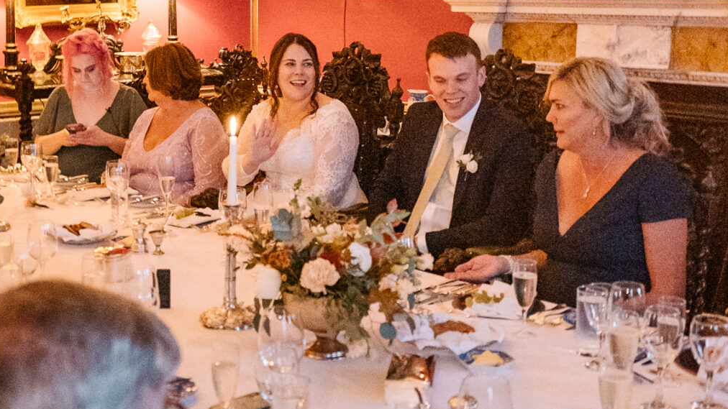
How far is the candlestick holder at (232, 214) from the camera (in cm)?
255.7
